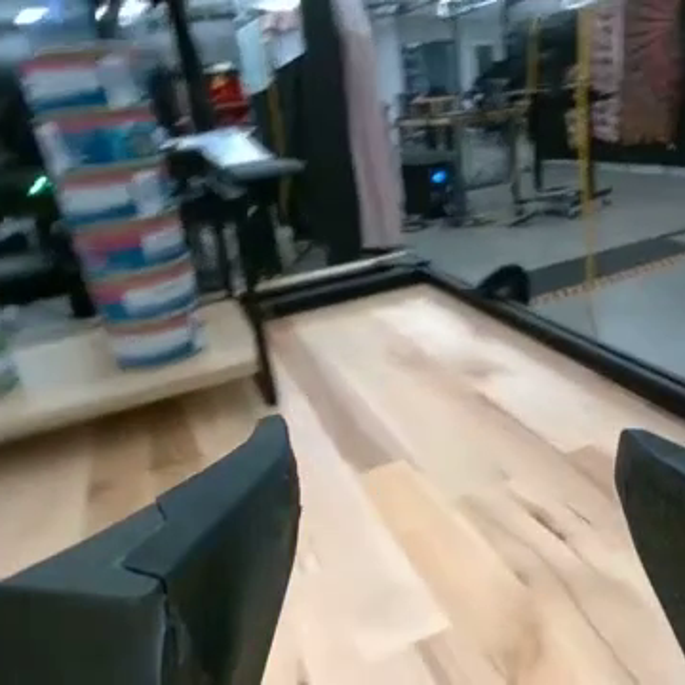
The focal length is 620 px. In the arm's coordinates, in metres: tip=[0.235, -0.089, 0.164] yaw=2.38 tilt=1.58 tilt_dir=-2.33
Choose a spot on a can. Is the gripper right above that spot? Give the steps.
Can: at (147, 293)
Where the gripper would land: below the image
Offset right in the image ≈ -0.228 m
Offset up in the image ≈ 0.385 m
Image right, in the arm's axes = (cos(yaw), sin(yaw)) = (cos(2.38), sin(2.38)) = (-0.724, 0.690)
Image up, in the arm's axes = (-sin(yaw), cos(yaw)) = (-0.690, -0.724)
Move = offset right · image right + offset up · image up = -0.228 · (-0.724, 0.690) + 0.385 · (-0.690, -0.724) = (-0.101, -0.436) m
Target = tip + move = (0.235, -0.089) + (-0.101, -0.436) = (0.134, -0.525) m
Length of the move = √((-0.101)² + (-0.436)²) = 0.448 m
Lined up (within 0.02 m)? 0.448 ≥ 0.02, so no
